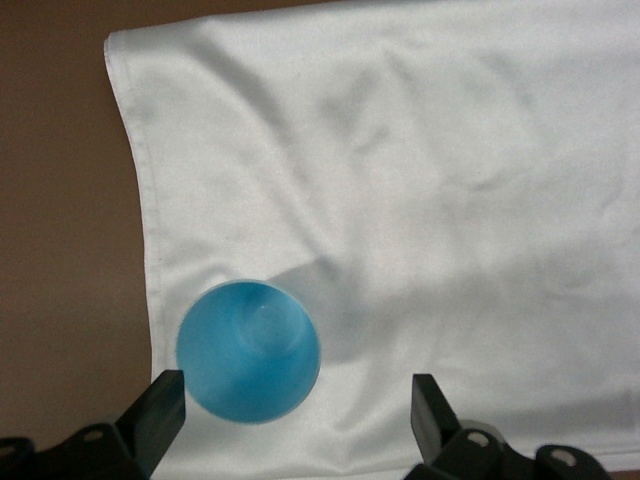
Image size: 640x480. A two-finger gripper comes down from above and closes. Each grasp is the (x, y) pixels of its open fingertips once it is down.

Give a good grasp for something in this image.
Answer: [[159, 348], [243, 325]]

